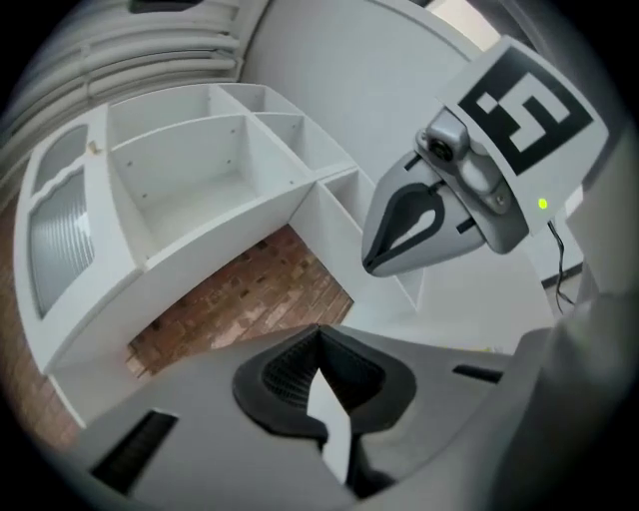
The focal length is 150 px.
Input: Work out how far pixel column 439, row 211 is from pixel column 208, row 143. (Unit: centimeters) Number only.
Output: 56.6
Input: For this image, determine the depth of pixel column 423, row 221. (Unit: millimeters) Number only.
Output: 576
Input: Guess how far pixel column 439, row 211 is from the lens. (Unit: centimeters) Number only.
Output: 8.8
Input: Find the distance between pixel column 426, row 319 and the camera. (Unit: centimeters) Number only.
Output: 35.3
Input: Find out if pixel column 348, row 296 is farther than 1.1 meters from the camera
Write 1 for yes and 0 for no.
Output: 0
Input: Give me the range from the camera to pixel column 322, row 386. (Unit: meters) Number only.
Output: 0.389
